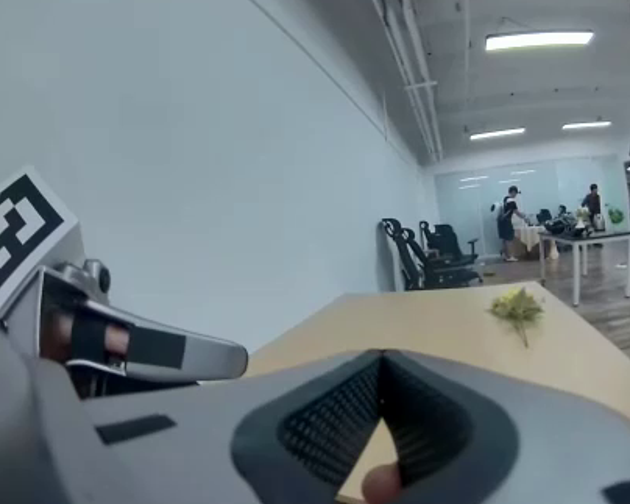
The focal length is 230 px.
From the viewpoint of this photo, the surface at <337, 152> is 1.43m away.
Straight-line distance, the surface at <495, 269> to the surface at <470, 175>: 2.06m.
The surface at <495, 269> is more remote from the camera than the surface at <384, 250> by 1.47m.
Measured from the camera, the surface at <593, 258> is 2.39m away.
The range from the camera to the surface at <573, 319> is 0.41m.
